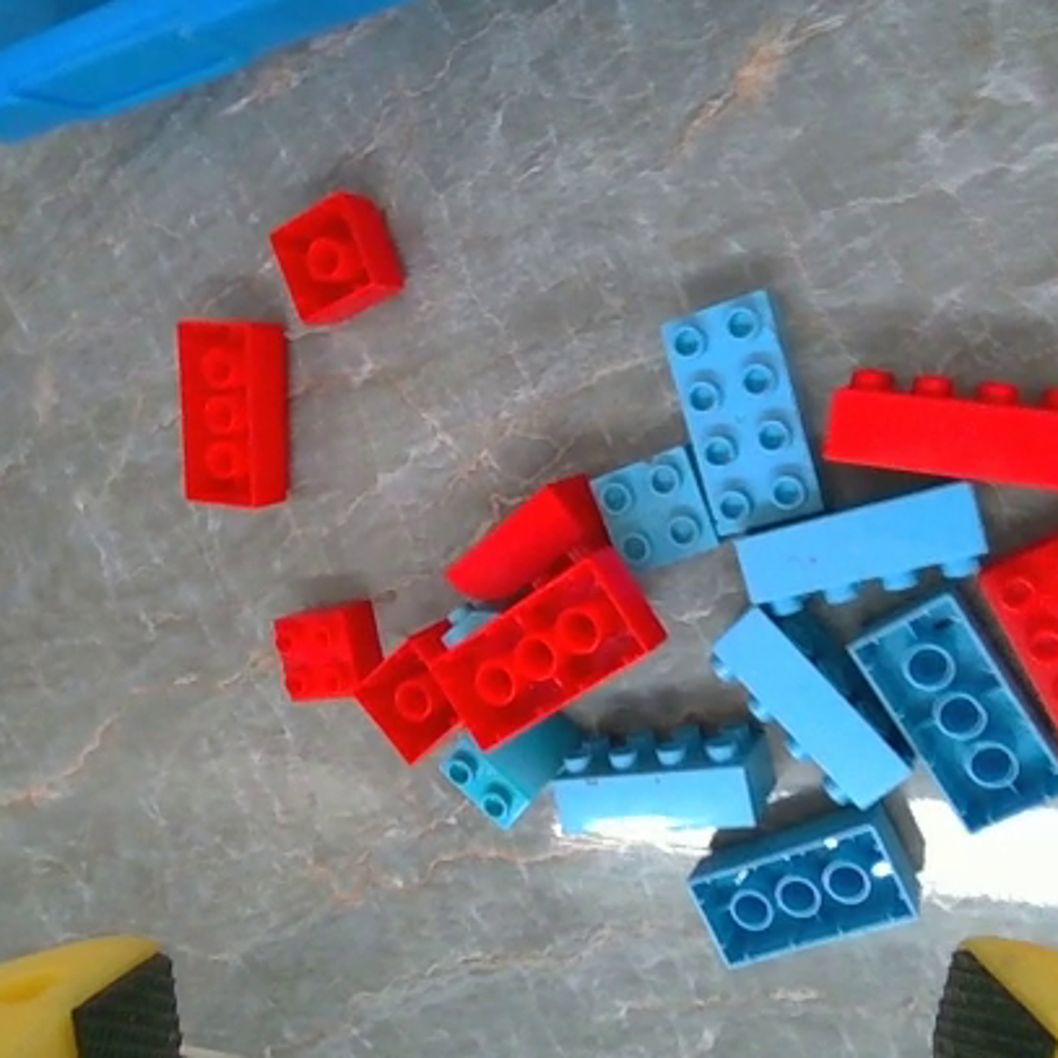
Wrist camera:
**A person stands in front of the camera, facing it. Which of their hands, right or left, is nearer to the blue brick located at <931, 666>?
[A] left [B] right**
A

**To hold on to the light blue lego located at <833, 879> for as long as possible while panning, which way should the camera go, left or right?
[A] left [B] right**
B

